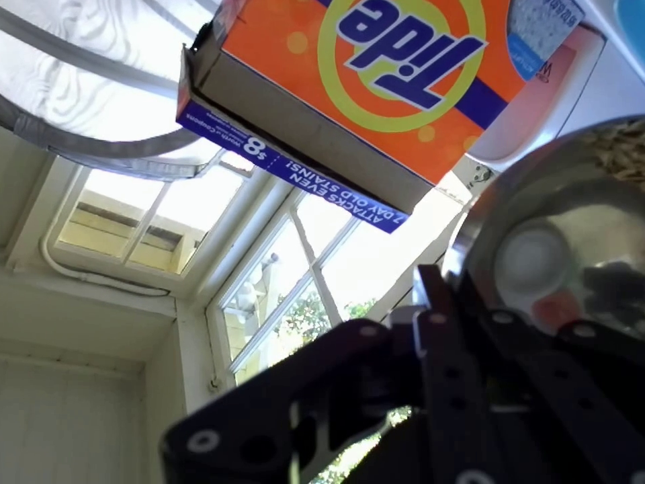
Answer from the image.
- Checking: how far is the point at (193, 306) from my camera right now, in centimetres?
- Approx. 189.3 cm
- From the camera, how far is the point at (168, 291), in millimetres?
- Approx. 1889 mm
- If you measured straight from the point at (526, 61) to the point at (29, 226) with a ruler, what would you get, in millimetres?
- Approx. 1610 mm
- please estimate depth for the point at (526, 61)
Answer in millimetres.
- Approx. 396 mm
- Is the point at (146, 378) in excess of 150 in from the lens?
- No
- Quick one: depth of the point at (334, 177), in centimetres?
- Approx. 42.8 cm
